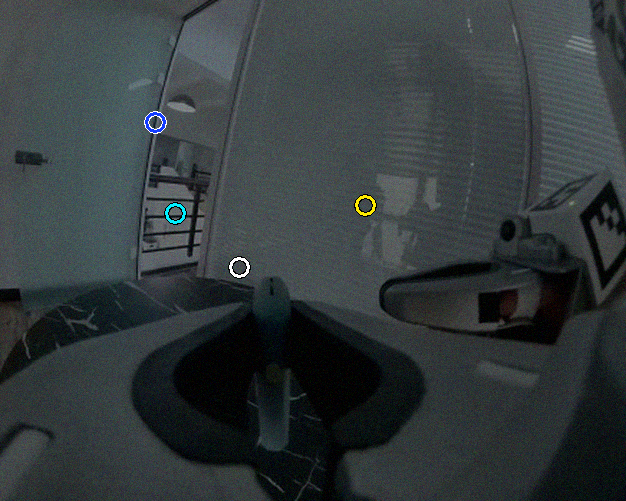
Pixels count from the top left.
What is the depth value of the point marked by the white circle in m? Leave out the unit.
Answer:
0.928
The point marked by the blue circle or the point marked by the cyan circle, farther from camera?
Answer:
point marked by the cyan circle
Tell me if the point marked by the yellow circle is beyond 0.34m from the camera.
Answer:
Yes
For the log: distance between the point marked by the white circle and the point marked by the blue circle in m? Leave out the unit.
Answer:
1.374
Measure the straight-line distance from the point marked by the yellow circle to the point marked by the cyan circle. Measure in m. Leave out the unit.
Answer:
2.156
